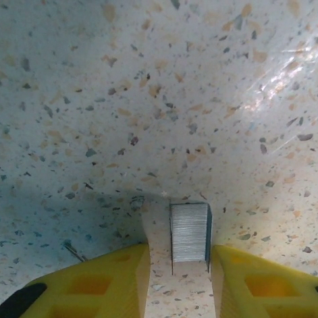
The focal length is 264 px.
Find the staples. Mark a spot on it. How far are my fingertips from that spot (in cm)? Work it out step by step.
Where the fingertips would meet: pixel (179, 257), depth ≈ 9.3 cm
Staples: pixel (190, 233), depth ≈ 8.8 cm
Ahead = object depth - fingertip depth = 8.8 - 9.3 = -0.5 cm
Right of the fingertips ≈ 0.3 cm
Down from the fingertips ≈ -1.0 cm
Total distance = √(ahead² + right² + down²) = √((-0.5)² + 0.3² + (-1.0)²) = 1.2 cm
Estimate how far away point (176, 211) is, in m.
0.083
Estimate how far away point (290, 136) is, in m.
0.072
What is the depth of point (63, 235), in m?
0.086
